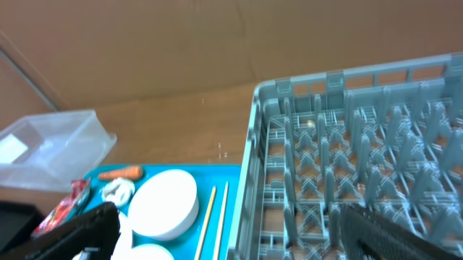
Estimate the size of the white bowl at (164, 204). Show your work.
Real span: about 11.9 cm
Edges: (163, 172), (163, 240)
Span in pixels = 240 - 172 = 68 px
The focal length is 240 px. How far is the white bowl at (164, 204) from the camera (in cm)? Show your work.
Distance from the camera = focal length * real span / span in pixels = 240 * 11.9 / 68 = 42.0 cm
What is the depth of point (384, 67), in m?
0.40
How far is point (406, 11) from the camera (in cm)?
50.0
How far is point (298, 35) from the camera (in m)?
0.58
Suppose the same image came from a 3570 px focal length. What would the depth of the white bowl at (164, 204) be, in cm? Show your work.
Distance from the camera = focal length * real span / span in pixels = 3570 * 11.9 / 68 = 624.8 cm
